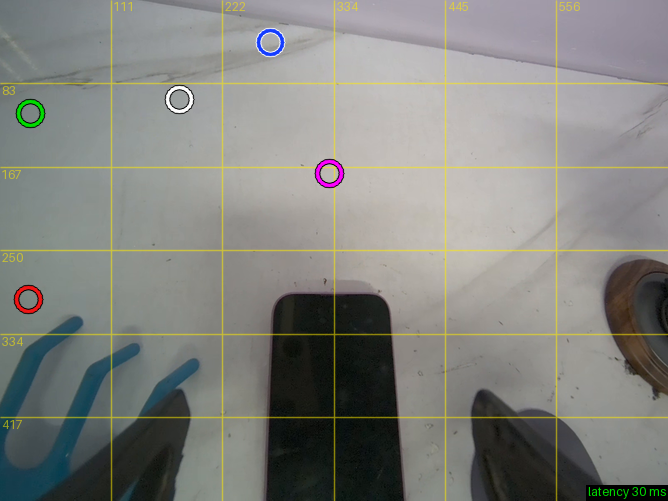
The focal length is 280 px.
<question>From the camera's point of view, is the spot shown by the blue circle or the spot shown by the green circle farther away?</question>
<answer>the spot shown by the blue circle</answer>
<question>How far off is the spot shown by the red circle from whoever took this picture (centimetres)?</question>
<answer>15.4 cm</answer>
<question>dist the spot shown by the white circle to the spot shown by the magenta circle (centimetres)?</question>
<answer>12.3 cm</answer>
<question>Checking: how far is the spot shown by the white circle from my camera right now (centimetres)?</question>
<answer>20.8 cm</answer>
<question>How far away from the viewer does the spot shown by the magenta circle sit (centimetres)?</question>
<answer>20.9 cm</answer>
